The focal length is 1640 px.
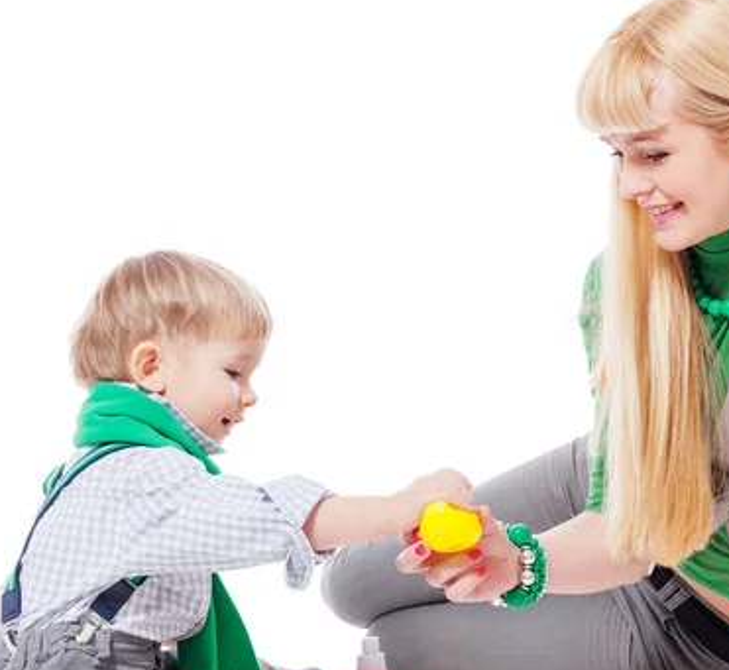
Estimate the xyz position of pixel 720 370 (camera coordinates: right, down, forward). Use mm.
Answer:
(518, 51, 2378)

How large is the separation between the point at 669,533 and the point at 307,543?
607 mm

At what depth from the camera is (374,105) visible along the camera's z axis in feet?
14.4

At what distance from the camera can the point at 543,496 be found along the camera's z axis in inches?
114

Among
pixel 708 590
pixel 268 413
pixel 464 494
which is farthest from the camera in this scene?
pixel 268 413

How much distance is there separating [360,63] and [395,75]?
0.10 m

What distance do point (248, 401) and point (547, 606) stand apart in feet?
2.25

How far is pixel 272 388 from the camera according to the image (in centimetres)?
428

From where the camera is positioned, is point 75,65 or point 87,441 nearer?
point 87,441

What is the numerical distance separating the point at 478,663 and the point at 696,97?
1092 mm

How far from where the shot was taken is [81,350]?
2.38m

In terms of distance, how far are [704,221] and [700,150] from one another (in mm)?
107

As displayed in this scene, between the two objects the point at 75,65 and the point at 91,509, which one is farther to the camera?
the point at 75,65

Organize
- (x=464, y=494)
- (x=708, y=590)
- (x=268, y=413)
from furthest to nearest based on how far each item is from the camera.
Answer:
(x=268, y=413) → (x=708, y=590) → (x=464, y=494)

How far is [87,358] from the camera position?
2373mm

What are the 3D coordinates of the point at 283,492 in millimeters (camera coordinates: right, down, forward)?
(-103, 201, 2108)

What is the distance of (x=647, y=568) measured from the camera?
259cm

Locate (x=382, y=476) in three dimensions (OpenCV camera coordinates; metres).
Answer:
(0.04, 0.35, 4.10)

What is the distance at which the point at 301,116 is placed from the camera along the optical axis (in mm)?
4362

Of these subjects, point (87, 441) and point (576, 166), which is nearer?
point (87, 441)

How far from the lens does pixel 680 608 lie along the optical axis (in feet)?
8.48

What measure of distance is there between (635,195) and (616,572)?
617mm

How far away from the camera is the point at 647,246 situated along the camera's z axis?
240 cm
